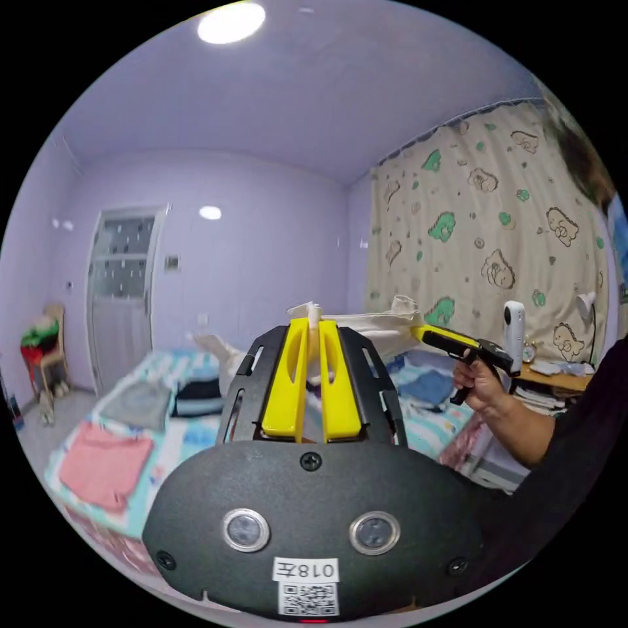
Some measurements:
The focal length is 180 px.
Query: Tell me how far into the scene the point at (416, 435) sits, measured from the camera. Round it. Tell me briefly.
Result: Depth: 0.6 m.
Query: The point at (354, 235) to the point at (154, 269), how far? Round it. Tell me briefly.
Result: They're about 2.2 m apart.
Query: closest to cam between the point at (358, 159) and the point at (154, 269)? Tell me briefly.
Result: The point at (154, 269), by the look of it.
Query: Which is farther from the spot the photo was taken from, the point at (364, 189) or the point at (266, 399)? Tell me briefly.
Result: Looks like the point at (364, 189).
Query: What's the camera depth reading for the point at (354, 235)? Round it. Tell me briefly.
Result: 2.1 m from the camera.
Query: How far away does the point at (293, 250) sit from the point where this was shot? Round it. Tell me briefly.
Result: Its depth is about 1.9 m.
